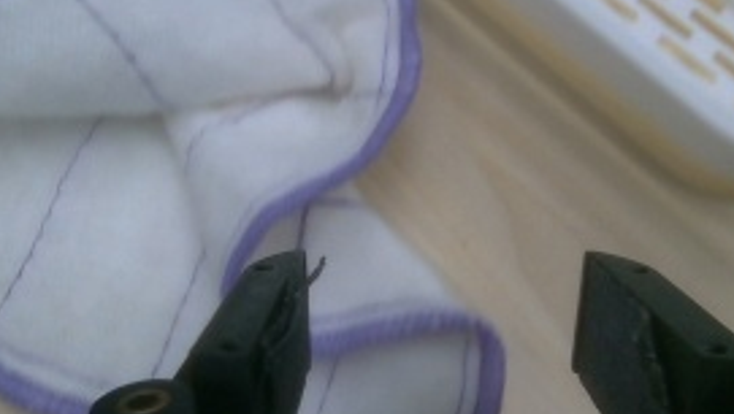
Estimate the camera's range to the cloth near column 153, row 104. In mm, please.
181 millimeters.
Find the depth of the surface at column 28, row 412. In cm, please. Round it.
15 centimeters.
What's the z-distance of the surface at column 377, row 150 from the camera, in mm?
176 millimeters.
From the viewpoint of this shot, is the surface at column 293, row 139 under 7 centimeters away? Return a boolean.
False
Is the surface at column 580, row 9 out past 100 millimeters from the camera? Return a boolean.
True
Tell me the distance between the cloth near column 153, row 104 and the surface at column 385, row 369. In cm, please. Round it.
10 centimeters.
